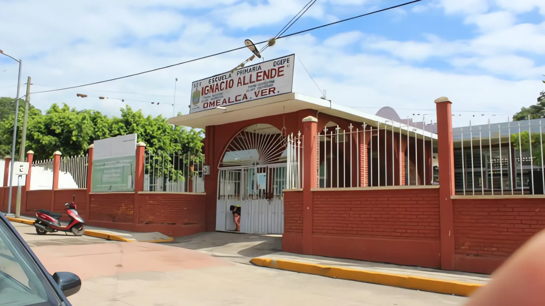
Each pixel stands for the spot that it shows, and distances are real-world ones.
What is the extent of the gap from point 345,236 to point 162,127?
18553 mm

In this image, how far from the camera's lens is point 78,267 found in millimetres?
8000

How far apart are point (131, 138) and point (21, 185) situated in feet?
32.5

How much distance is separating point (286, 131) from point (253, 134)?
2.69m

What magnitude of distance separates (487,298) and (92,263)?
873 centimetres

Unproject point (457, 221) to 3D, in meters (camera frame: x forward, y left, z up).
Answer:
(8.02, -3.27, -1.20)

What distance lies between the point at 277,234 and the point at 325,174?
357 centimetres

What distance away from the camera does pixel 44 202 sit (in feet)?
62.3

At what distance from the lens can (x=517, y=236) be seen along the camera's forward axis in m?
7.49

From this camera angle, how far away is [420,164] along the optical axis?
1783 cm

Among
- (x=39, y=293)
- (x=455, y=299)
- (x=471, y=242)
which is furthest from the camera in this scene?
(x=471, y=242)

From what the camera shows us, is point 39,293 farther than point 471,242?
No

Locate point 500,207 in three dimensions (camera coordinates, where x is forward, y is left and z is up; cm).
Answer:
(767, -384, -92)

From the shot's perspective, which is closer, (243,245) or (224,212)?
(243,245)

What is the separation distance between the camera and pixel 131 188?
1455 centimetres

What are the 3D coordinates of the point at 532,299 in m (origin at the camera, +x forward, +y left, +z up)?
(0.77, -0.44, -0.25)

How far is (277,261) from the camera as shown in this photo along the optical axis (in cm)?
900

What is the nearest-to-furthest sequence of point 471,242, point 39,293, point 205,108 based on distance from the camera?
point 39,293 < point 471,242 < point 205,108

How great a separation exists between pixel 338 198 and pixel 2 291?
25.0ft

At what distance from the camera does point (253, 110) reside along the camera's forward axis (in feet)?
40.6

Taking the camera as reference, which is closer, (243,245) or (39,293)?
(39,293)

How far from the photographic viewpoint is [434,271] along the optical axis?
7844 millimetres

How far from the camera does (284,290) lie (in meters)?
6.70
